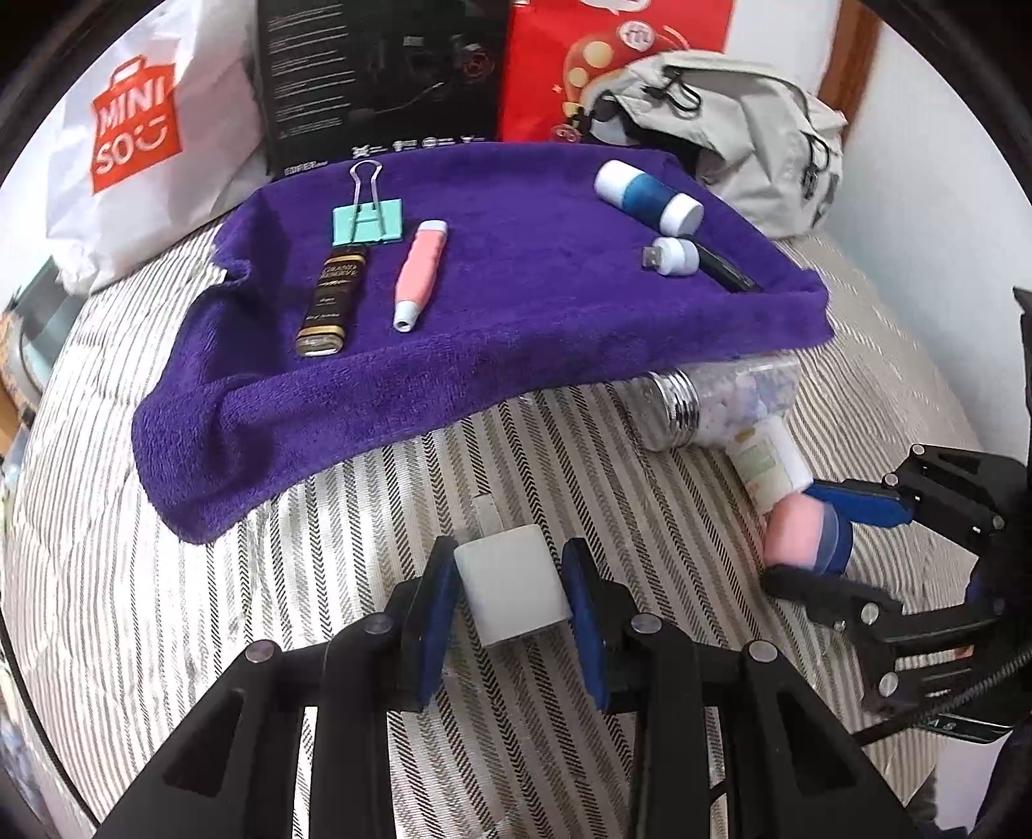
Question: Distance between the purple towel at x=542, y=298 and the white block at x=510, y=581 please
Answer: approx. 14.1 cm

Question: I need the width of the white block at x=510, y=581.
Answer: approx. 2.5 cm

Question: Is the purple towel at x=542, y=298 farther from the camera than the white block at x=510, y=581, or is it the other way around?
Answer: the purple towel

